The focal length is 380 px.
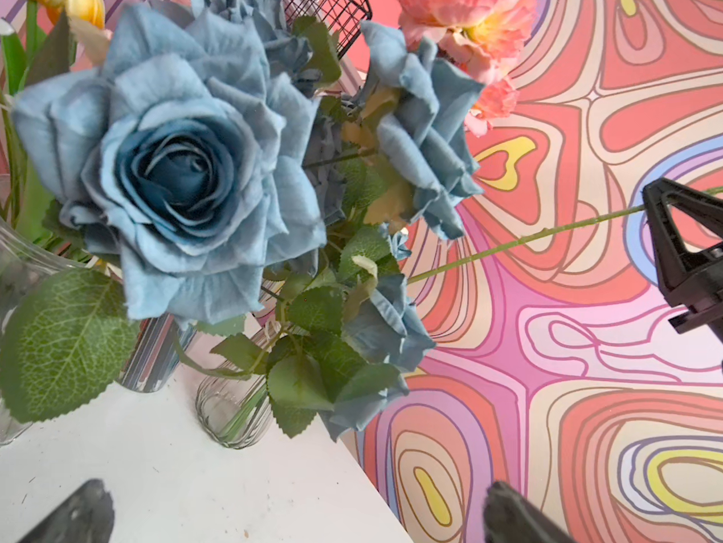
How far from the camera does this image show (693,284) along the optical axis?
316 mm

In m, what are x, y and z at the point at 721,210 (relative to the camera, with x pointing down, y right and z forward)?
(-0.041, 0.258, 0.338)

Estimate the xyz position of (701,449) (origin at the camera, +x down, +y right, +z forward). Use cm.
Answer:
(22.4, 44.0, 59.5)

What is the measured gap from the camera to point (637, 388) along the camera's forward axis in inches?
24.65

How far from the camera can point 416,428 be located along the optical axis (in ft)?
2.358

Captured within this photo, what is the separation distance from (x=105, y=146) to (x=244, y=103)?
0.141 feet

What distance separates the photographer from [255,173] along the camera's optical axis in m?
0.116

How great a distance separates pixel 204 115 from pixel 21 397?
0.338ft

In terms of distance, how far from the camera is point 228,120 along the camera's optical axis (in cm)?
11.0

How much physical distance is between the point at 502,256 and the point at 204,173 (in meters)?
0.669

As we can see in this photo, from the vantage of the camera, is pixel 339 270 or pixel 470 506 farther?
pixel 470 506

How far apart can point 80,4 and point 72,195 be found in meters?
0.201

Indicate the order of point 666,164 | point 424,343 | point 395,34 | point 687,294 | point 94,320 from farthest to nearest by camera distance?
1. point 666,164
2. point 687,294
3. point 424,343
4. point 395,34
5. point 94,320

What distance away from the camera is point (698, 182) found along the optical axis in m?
0.647

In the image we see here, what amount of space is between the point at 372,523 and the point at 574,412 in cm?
34.3

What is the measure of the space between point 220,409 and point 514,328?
0.492 metres

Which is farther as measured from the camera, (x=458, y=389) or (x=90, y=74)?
(x=458, y=389)

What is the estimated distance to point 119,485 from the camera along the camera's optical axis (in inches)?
12.13

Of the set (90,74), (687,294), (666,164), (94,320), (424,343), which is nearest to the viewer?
(90,74)

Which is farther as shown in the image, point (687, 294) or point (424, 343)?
point (687, 294)

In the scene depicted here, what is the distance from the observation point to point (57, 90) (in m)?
0.086

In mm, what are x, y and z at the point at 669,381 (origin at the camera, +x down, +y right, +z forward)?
(145, 416, 617)

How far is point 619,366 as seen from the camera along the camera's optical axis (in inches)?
25.05
